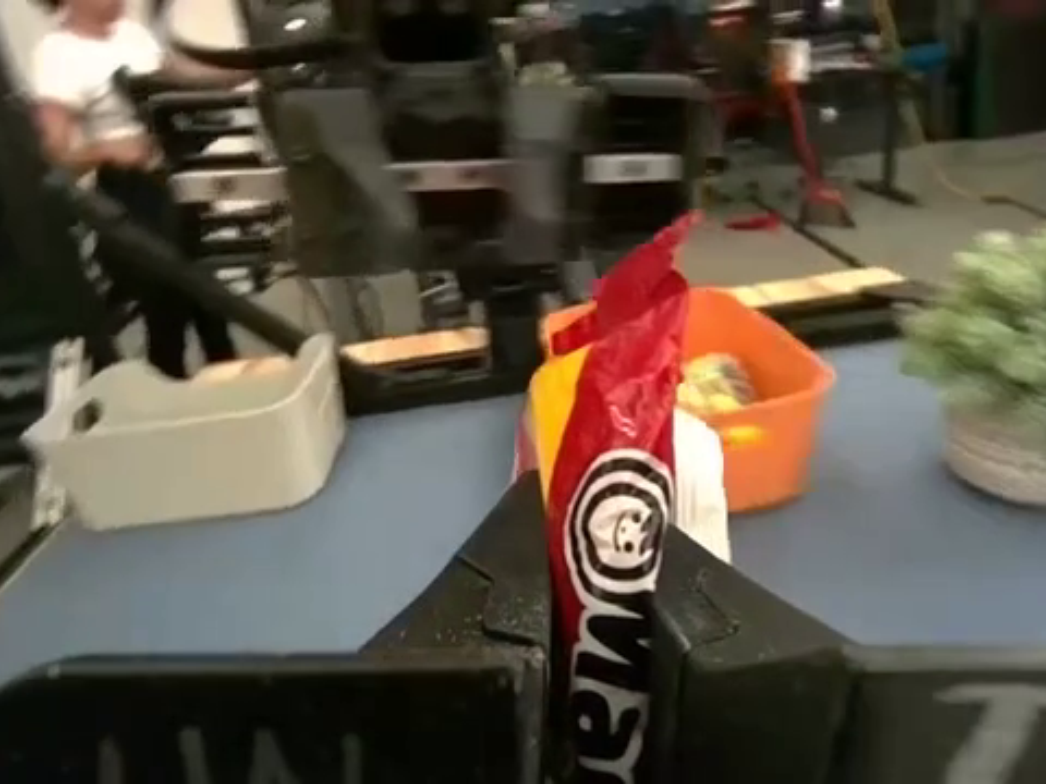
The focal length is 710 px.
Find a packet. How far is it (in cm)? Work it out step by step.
Location: (604, 425)
Opposite edges: (544, 491), (675, 501)
Size in the image = sqrt((675 - 544)^2 + (501 - 491)^2) = 131 px
Real size ≈ 1.4 cm
Depth = focal length * real size / size in the image = 710 * 1.4 / 131 = 7.6 cm
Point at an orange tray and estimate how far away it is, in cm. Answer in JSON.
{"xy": [763, 432], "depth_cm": 37.8}
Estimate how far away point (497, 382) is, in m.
0.612
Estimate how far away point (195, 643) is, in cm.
38.3
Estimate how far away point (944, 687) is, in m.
0.035
